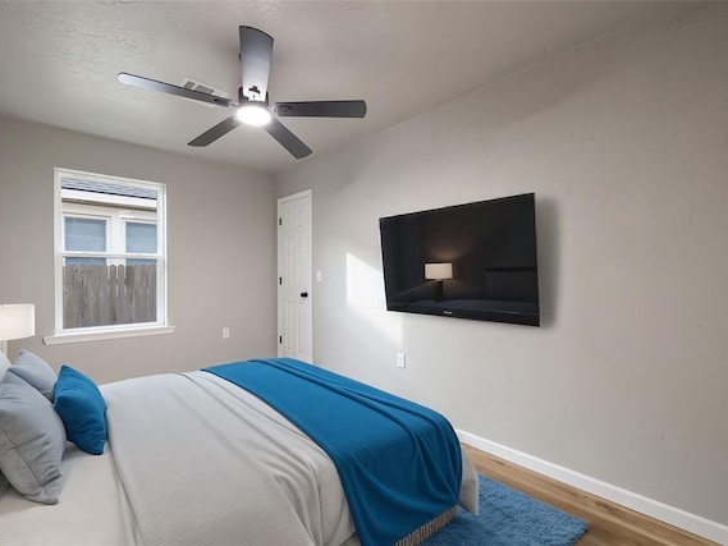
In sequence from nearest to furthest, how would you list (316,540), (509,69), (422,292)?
(316,540), (509,69), (422,292)

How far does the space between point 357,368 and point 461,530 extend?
6.52 feet

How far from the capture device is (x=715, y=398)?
1886 mm

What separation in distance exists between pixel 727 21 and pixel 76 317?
16.8 ft

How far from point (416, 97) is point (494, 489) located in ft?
8.91

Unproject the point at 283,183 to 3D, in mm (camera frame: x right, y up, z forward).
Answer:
(-1039, 1146, 4731)

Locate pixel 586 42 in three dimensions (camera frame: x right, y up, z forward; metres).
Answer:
(1.30, 1.35, 2.24)

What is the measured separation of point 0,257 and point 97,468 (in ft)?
9.40

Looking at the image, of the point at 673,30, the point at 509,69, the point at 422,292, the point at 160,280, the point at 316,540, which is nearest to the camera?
the point at 316,540

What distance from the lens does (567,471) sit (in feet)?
7.72

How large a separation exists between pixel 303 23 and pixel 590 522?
3.04 metres

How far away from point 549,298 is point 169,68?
2845 mm

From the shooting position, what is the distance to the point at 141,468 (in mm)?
1329

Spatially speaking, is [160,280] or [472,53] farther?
[160,280]

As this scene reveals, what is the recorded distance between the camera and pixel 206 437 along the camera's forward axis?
155cm

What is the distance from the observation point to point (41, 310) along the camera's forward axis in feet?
10.7

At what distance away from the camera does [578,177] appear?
2.31 meters

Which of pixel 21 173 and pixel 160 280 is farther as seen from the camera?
pixel 160 280

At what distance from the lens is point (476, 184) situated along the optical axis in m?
2.79

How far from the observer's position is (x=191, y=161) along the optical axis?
163 inches

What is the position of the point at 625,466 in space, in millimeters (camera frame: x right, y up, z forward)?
(1457, -1082, 2150)

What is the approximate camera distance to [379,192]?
11.5 ft

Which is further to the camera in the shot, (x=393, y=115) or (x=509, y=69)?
(x=393, y=115)
